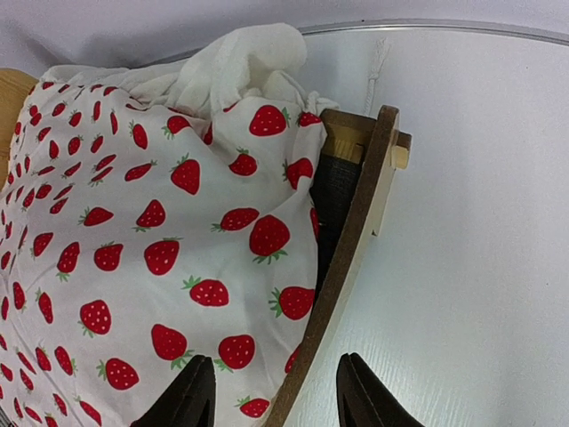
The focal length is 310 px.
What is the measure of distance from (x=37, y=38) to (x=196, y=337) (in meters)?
0.52

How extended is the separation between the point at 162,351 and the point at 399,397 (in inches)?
7.75

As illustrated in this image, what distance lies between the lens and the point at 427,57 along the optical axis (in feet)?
0.83

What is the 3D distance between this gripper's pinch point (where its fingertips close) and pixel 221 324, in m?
0.04

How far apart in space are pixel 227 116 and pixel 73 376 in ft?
0.51

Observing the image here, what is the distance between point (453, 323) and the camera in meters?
0.20

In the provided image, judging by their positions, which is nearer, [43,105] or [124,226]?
[124,226]

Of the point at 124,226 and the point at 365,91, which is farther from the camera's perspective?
the point at 365,91

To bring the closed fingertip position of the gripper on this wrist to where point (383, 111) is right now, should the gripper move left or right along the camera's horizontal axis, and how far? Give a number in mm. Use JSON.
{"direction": "right", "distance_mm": 55}

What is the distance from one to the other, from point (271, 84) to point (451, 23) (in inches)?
9.98

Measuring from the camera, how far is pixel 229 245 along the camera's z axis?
11.7cm

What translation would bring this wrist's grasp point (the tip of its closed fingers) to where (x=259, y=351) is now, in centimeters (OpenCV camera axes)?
(-0.8, 0.9, 3.3)

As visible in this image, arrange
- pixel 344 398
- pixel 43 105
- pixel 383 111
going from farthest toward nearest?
1. pixel 43 105
2. pixel 383 111
3. pixel 344 398

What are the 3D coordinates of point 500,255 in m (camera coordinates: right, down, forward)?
(0.179, 0.034, 0.201)

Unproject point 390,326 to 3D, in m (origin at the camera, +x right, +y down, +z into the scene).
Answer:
(0.090, 0.090, 0.223)

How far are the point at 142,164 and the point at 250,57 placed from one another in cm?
8.3

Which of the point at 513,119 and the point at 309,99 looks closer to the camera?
the point at 309,99

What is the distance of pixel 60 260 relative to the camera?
0.12m

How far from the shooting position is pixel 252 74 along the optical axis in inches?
5.82

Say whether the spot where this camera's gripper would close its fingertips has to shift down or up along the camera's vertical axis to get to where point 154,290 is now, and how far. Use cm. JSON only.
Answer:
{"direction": "up", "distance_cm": 2.1}

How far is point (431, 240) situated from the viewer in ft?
0.74

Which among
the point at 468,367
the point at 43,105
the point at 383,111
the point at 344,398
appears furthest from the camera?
the point at 43,105

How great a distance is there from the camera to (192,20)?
0.32m

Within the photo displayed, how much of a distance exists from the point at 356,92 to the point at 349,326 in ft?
0.70

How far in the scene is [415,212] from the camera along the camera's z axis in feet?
0.77

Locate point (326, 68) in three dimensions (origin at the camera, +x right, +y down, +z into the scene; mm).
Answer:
(50, -149, 288)

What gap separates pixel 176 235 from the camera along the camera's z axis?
12.3cm
